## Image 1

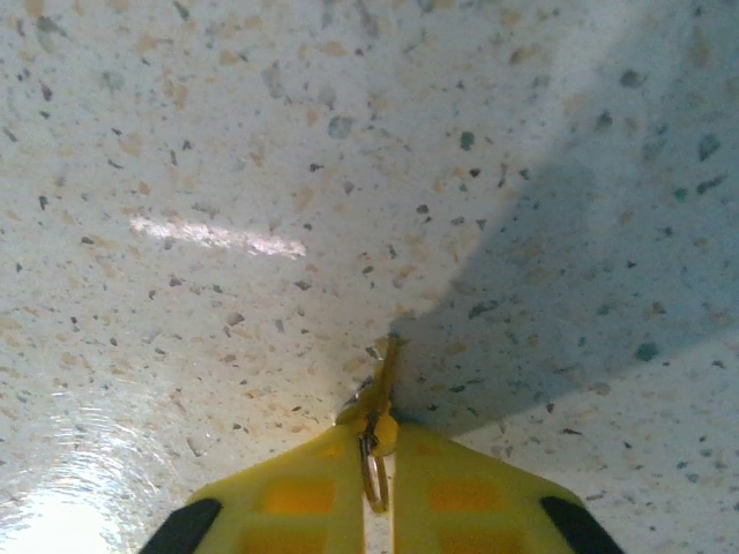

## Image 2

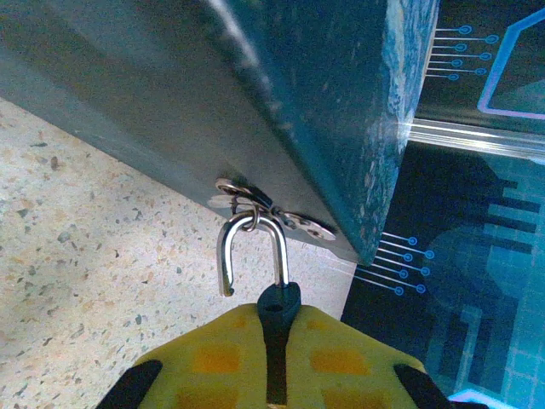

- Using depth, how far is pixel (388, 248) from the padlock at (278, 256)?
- The actual distance between pixel (388, 248) and the padlock at (278, 256) is close to 68.3 cm.
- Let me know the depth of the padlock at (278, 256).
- Along the camera's viewing axis, the padlock at (278, 256) is 9.7 cm out.
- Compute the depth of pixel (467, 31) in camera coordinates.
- In this image, the depth of pixel (467, 31) is roughly 49.9 cm.
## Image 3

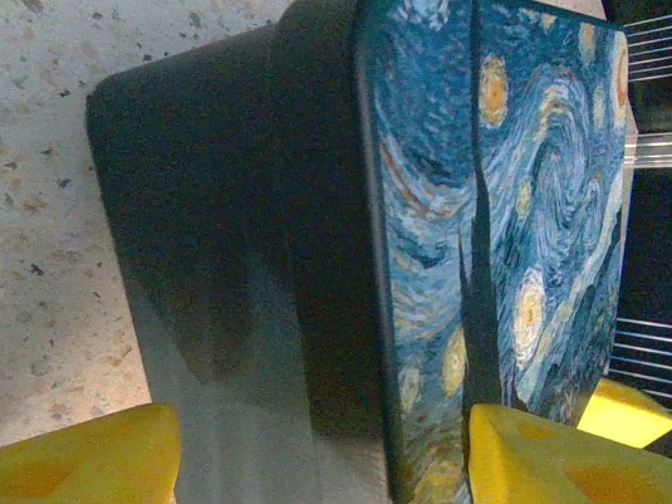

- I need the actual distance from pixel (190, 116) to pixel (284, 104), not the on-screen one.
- In the real scene, pixel (190, 116) and pixel (284, 104) are separated by 2.2 cm, point to point.
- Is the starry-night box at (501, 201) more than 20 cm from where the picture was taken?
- no
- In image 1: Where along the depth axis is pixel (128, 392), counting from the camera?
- Pixel (128, 392) lies at roughly 9.7 cm from the camera.
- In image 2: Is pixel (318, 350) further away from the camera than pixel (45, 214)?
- no
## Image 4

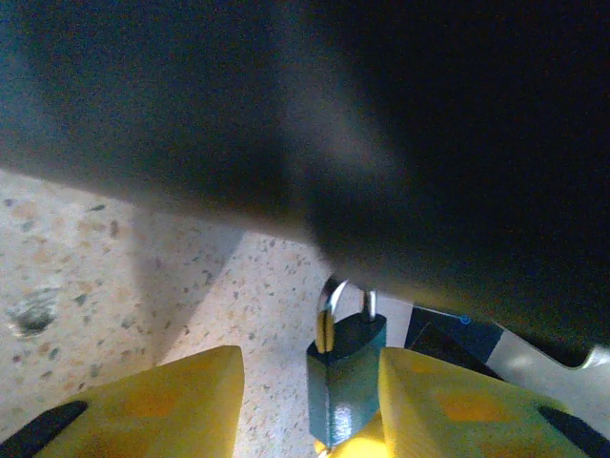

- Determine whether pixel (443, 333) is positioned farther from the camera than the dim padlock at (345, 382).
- yes
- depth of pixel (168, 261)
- The estimated depth of pixel (168, 261) from the camera is 9.2 cm.
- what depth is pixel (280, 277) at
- Pixel (280, 277) is at a depth of 15.1 cm.
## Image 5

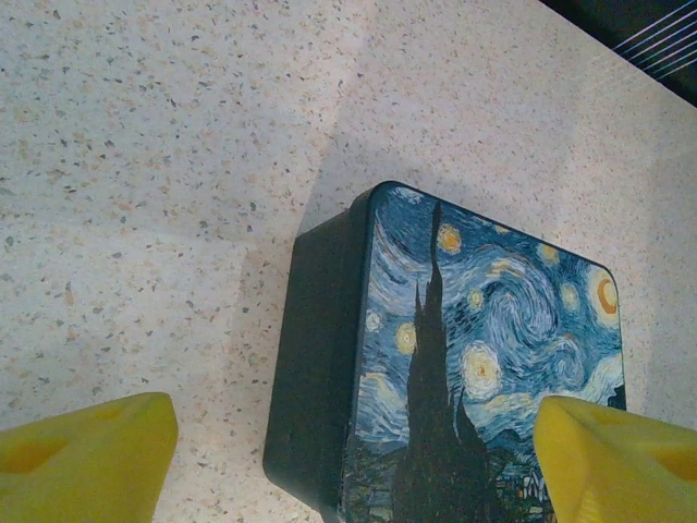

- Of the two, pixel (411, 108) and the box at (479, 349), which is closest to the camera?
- Of pixel (411, 108) and the box at (479, 349), the lower depth value goes to the box at (479, 349).
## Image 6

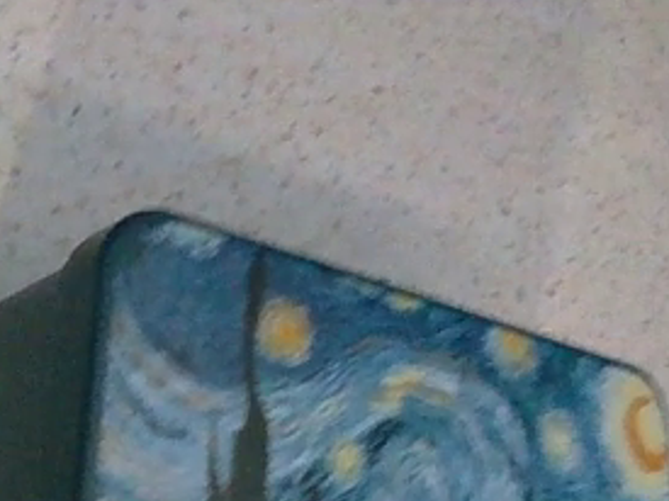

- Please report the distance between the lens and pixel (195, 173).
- The depth of pixel (195, 173) is 27.5 cm.
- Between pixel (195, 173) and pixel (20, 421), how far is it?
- As the crow flies, pixel (20, 421) to pixel (195, 173) is 12.3 cm.
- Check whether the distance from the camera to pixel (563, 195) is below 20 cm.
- no
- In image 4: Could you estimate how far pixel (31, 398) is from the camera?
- Pixel (31, 398) lies at roughly 6.7 cm from the camera.
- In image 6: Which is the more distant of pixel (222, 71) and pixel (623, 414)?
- Looking at pixel (222, 71) and pixel (623, 414), the one further back is pixel (222, 71).
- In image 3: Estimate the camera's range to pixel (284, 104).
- Looking through the camera, pixel (284, 104) is about 6.3 cm away.
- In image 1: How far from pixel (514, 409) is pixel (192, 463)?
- The direct distance between pixel (192, 463) and pixel (514, 409) works out to 7.5 cm.
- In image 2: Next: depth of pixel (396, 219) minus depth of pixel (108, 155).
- Compared with pixel (108, 155), pixel (396, 219) is farther from the lens by 63.5 cm.
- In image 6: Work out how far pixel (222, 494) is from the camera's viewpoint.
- The estimated depth of pixel (222, 494) from the camera is 16.1 cm.
